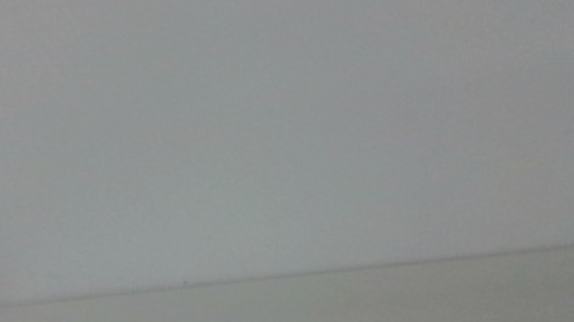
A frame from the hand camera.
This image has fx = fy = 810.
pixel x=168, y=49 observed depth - 58.1 cm
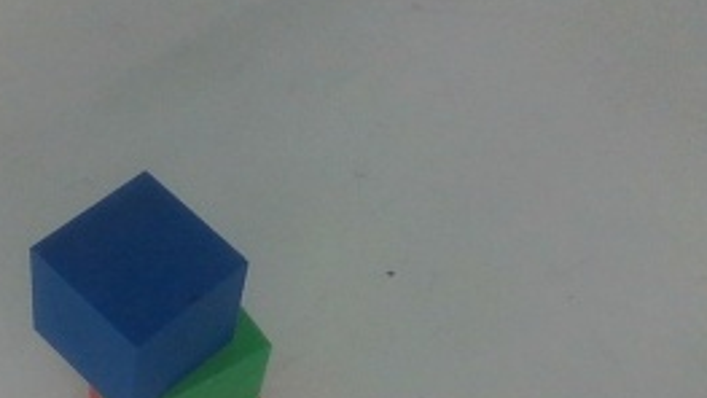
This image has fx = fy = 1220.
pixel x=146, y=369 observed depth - 39.7 cm
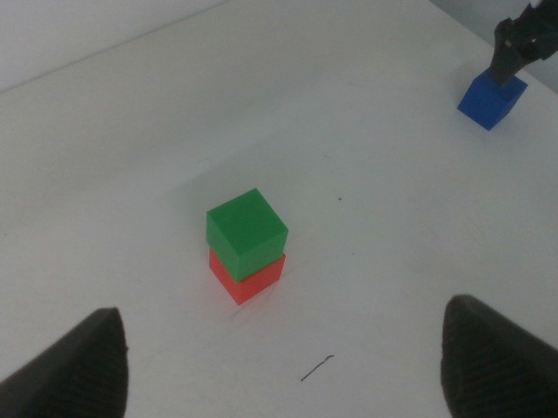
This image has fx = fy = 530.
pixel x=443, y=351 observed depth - 11.9 cm
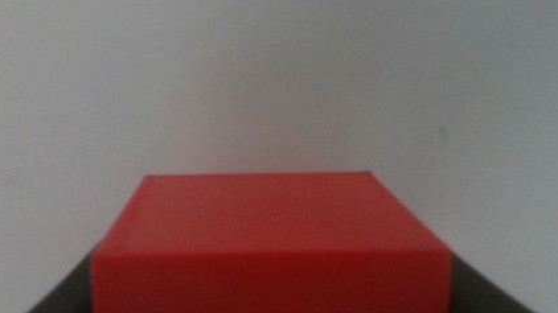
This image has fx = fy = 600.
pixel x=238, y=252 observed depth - 9.2 cm
